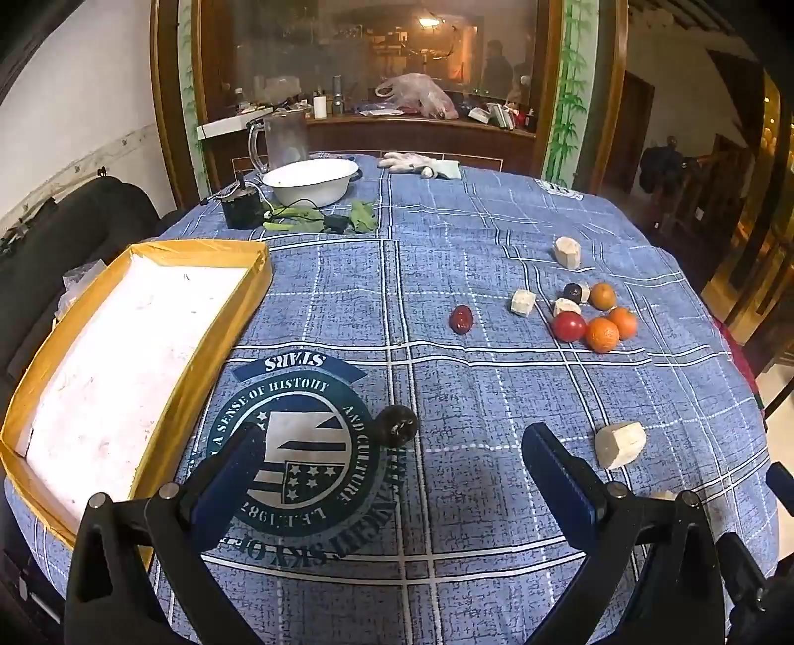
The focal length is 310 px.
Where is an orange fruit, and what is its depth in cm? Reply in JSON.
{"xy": [602, 337], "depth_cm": 22.8}
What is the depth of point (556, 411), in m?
0.20
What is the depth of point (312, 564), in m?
0.13
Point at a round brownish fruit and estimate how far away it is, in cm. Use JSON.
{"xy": [602, 294], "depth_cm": 27.6}
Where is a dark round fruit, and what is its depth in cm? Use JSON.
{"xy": [395, 426], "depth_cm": 17.6}
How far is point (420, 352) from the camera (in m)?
0.24
